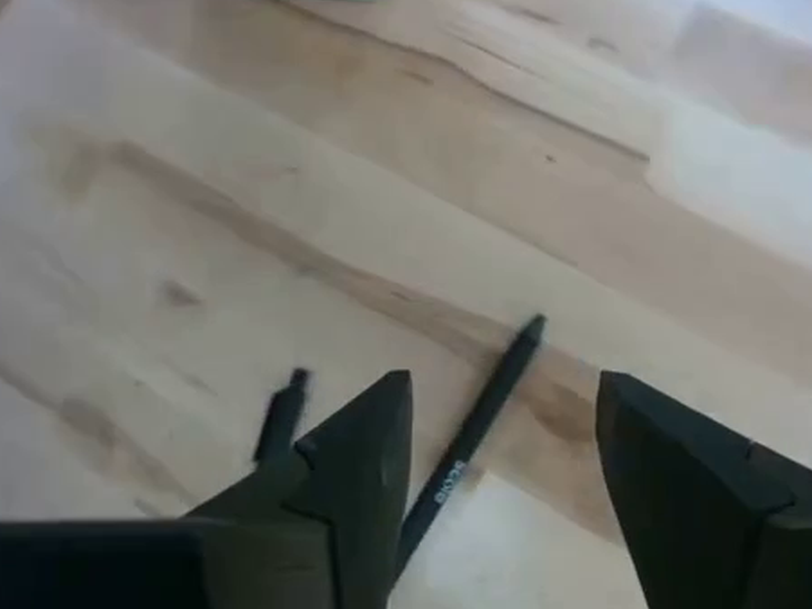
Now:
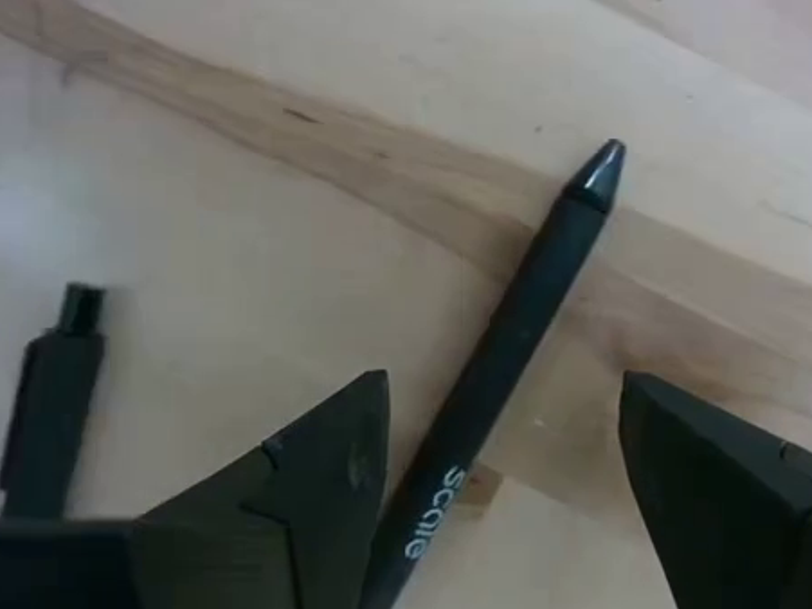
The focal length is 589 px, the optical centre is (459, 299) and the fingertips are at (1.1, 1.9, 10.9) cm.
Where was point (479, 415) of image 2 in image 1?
[474, 436]
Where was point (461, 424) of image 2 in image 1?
[465, 440]
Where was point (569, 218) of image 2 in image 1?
[519, 348]
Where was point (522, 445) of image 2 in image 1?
[495, 454]
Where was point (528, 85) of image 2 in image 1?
[502, 285]
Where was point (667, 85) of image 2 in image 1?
[566, 287]
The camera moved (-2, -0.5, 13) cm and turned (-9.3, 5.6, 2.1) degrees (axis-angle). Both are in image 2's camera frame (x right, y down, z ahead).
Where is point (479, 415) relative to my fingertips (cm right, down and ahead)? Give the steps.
In image 1: (474, 436)
Lens distortion: small
Corrected for the turn = (474, 436) rotated by (9.3, -5.6, -2.1) degrees = (420, 339)
Shift in y = 339 − 415 = -76 px
Pixels from centre = 339 − 299 = 40 px
Depth = (focal length × move down − pixels from centre × move ahead) ÷ shift = (589 × (-0.5) − 40 × 13) ÷ (-76) = (-294.5 − 520) ÷ (-76) = -814.5 ÷ (-76) = 10.7 cm
Right of the camera = (x − centre x) × depth ÷ focal length = (479 − 459) × 10.7 ÷ 589 = 0.4 cm
Down from the camera = (y − centre y) × depth ÷ focal length = (415 − 299) × 10.7 ÷ 589 = 2.1 cm
From the fingertips = (right, down, depth) − fingertips = (0.4, 2.1, 10.7) − (1.1, 1.9, 10.9) = (-0.7, 0.2, -0.2) cm
Between the fingers? yes
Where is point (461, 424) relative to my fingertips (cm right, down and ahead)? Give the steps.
In image 1: (465, 440)
Lens distortion: small
Corrected for the turn = (465, 440) rotated by (9.3, -5.6, -2.1) degrees = (411, 343)
Shift in y = 343 − 424 = -81 px
Pixels from centre = 343 − 299 = 44 px
Depth = (focal length × move down − pixels from centre × move ahead) ÷ shift = (589 × (-0.5) − 44 × 13) ÷ (-81) = (-294.5 − 572) ÷ (-81) = -866.5 ÷ (-81) = 10.7 cm
Right of the camera = (x − centre x) × depth ÷ focal length = (461 − 459) × 10.7 ÷ 589 = 0.0 cm
Down from the camera = (y − centre y) × depth ÷ focal length = (424 − 299) × 10.7 ÷ 589 = 2.3 cm
From the fingertips = (right, down, depth) − fingertips = (0.0, 2.3, 10.7) − (1.1, 1.9, 10.9) = (-1.1, 0.4, -0.2) cm
Between the fingers? yes
